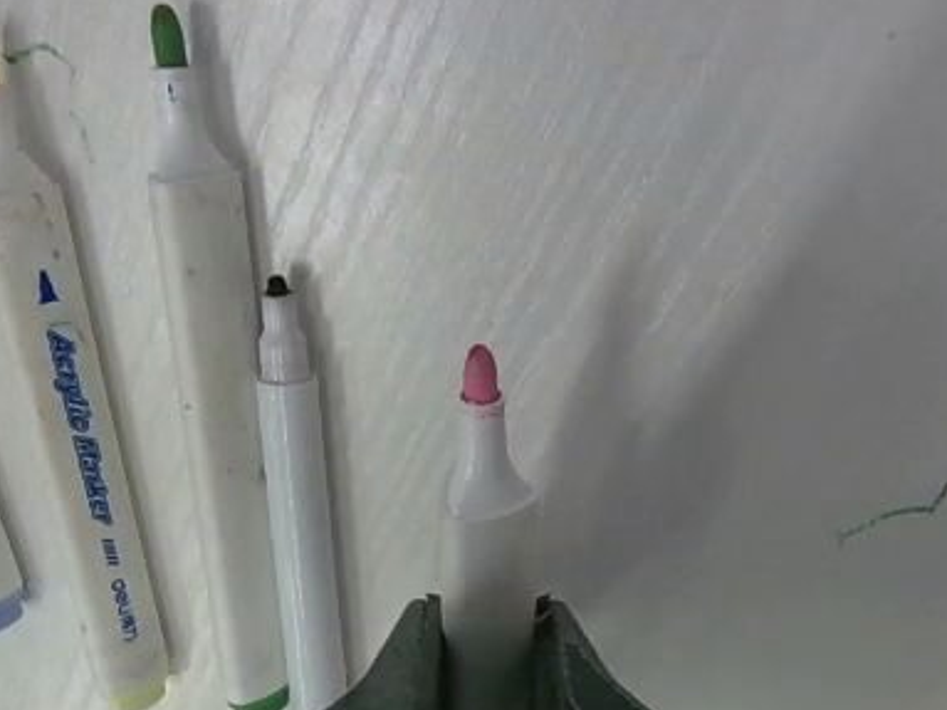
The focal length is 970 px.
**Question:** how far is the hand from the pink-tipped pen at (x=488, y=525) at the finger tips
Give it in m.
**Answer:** ~0.030 meters

